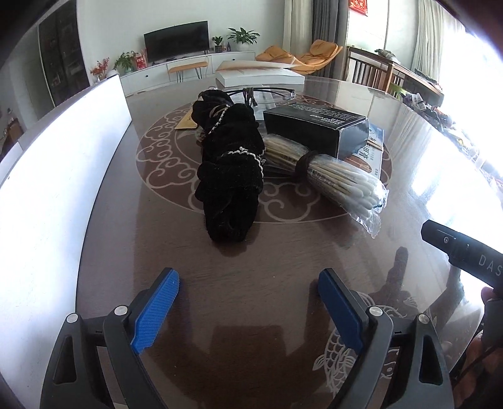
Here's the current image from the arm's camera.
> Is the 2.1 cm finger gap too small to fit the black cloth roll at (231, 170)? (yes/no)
Yes.
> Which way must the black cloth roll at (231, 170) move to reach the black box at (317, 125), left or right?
Right.
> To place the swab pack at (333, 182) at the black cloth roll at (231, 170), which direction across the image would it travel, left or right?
Left.
